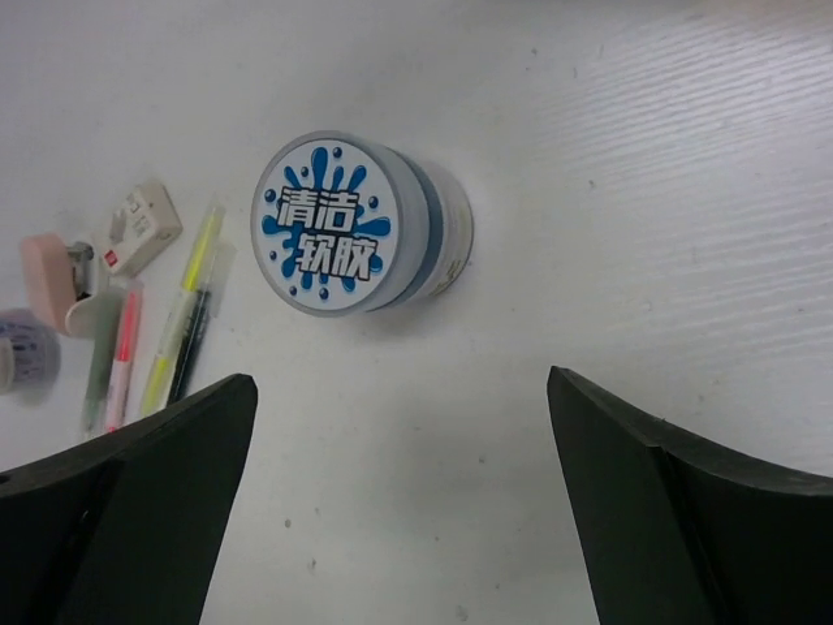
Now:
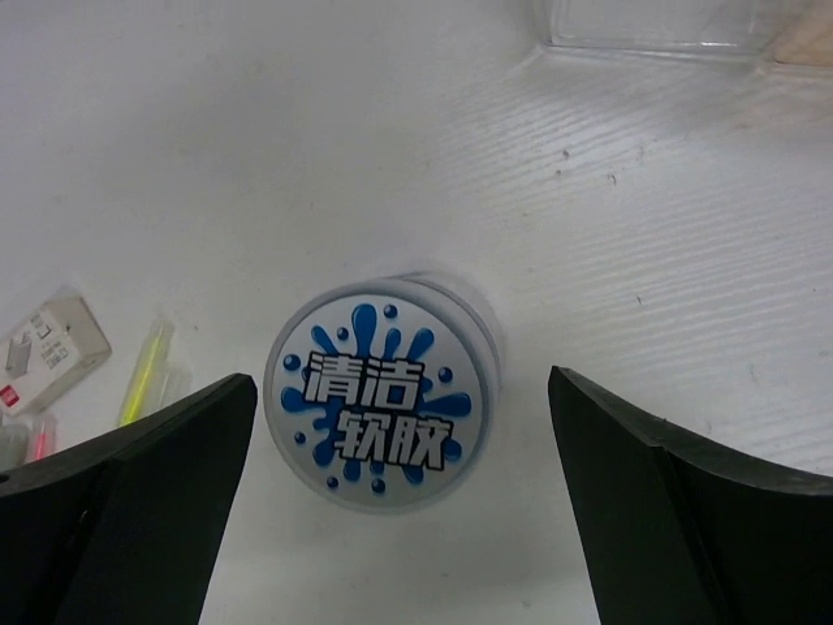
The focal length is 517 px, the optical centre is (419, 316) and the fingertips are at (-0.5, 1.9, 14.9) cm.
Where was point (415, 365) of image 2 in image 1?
[353, 195]
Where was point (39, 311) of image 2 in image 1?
[132, 192]
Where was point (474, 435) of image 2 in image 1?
[392, 250]
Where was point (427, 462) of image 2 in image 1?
[358, 274]
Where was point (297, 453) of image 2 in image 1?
[271, 268]
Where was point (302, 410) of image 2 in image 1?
[275, 233]
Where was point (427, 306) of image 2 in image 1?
[363, 147]
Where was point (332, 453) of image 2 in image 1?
[294, 267]
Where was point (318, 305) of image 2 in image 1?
[290, 149]
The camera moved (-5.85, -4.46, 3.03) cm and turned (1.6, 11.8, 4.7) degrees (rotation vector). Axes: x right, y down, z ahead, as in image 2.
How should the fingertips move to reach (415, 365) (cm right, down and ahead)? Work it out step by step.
In image 1: (353, 195)
Lens distortion: small
Corrected for the turn = (353, 195) rotated by (-1.6, -11.8, -4.7) degrees = (231, 215)
Disparity in x = 231 − 415 = -184 px
Pixels from centre = 231 − 419 = -188 px
Depth = (focal length × move right − pixels from centre × move ahead) / disparity = (517 × (-5.85) − (-188) × 3.03) / (-184) = (-3024.45 − (-569.64)) / (-184) = -2454.81 / (-184) = 13.3 cm
Right of the camera = (x − centre x) × depth / focal length = (415 − 419) × 13.3 / 517 = -0.1 cm
Down from the camera = (y − centre y) × depth / focal length = (365 − 316) × 13.3 / 517 = 1.3 cm
Offset = (right, down, depth) − fingertips = (-0.1, 1.3, 13.3) − (-0.5, 1.9, 14.9) = (0.4, -0.6, -1.6) cm
Between the fingers? maybe
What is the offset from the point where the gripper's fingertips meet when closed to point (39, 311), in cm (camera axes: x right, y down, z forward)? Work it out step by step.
In image 1: (132, 192)
Lens distortion: small
Corrected for the turn = (132, 192) rotated by (-1.6, -11.8, -4.7) degrees = (-36, 221)
Disparity in y = 221 − 311 = -90 px
Pixels from centre = 221 − 316 = -95 px
Depth = (focal length × move down − pixels from centre × move ahead) / disparity = (517 × (-4.46) − (-95) × 3.03) / (-90) = (-2305.82 − (-287.85)) / (-90) = -2017.97 / (-90) = 22.4 cm
Right of the camera ≈ -16.7 cm
Down from the camera ≈ -0.2 cm
Offset = (right, down, depth) − fingertips = (-16.7, -0.2, 22.4) − (-0.5, 1.9, 14.9) = (-16.2, -2.1, 7.5) cm
Between the fingers? no
